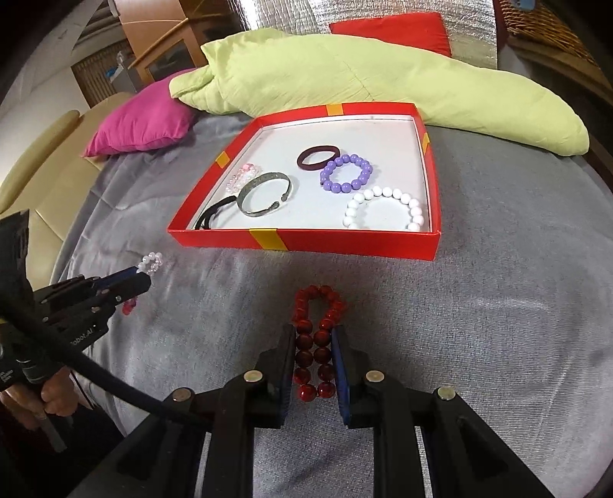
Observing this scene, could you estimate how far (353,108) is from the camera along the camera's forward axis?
11.66 inches

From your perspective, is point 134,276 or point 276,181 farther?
point 276,181

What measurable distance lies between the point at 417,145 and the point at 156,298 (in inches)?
13.63

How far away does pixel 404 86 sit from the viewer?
0.256m

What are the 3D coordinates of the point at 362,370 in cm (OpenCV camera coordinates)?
(1.9, 3.8, 8.2)

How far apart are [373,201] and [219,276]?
0.154m

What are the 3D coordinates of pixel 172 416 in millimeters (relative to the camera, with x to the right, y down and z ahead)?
(-39, 41, 48)

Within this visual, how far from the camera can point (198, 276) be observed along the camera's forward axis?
0.210 meters

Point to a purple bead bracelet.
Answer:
(346, 172)

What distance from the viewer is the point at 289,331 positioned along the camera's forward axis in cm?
10.7

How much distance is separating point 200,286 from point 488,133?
1.432 feet

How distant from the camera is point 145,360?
17.2 centimetres

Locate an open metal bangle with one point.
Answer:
(264,194)

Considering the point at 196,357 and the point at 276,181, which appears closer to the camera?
the point at 196,357

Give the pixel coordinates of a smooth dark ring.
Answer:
[318,157]

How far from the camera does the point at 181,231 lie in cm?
21.7

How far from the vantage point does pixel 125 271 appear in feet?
0.569

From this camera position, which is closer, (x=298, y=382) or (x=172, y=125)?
(x=298, y=382)

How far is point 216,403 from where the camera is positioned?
2.62 inches

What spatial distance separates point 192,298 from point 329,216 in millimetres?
145

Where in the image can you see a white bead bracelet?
(383, 209)

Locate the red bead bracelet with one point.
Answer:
[316, 337]
